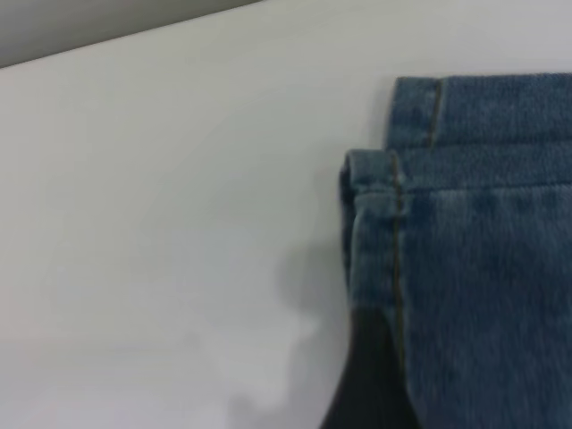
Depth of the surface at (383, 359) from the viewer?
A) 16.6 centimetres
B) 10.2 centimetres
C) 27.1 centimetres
B
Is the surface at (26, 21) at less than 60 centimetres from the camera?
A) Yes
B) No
A
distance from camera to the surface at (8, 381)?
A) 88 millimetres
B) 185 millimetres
B
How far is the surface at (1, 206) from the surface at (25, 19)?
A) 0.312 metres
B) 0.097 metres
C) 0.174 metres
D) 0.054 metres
B
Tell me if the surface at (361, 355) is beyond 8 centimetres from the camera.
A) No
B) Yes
B
